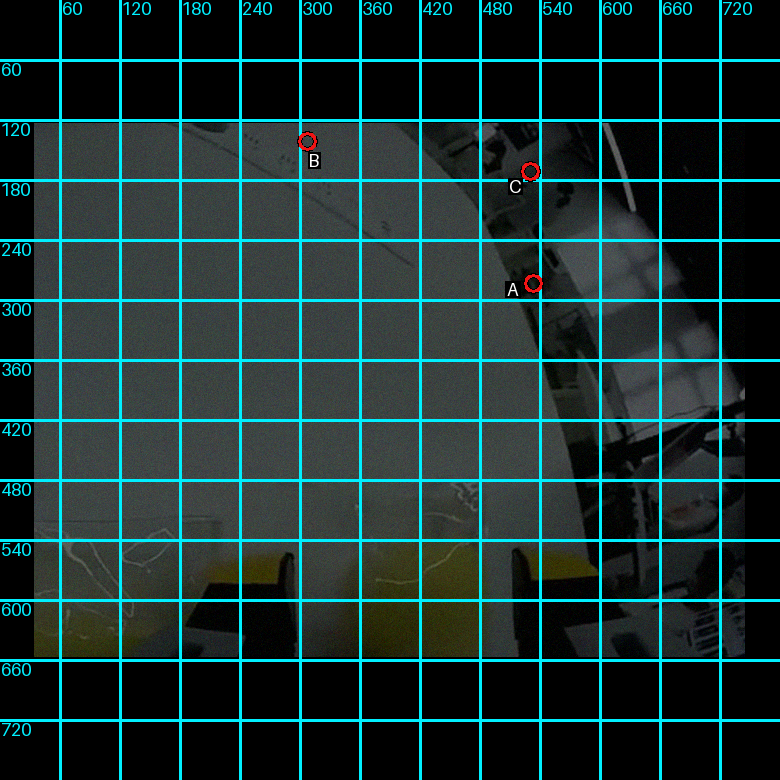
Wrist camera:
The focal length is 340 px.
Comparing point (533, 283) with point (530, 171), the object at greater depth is point (530, 171).
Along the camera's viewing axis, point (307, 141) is eleven inches out.
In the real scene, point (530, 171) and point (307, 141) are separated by two hundred fifty-six inches, point to point.
